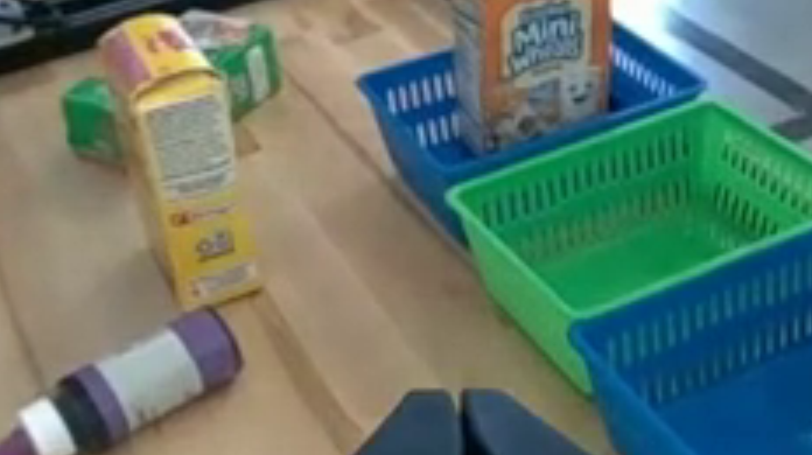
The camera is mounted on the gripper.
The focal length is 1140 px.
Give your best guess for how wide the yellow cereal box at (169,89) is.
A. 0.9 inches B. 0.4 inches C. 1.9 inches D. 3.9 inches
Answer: C
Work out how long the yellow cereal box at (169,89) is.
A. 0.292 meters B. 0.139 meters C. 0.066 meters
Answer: B
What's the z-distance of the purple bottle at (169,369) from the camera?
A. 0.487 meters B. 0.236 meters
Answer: A
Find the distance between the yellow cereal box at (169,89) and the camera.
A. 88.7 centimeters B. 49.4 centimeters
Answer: B
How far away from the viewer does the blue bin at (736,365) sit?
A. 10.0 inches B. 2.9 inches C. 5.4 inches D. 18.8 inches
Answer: D
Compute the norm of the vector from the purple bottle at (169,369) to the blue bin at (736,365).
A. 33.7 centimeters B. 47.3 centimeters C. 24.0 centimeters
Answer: C
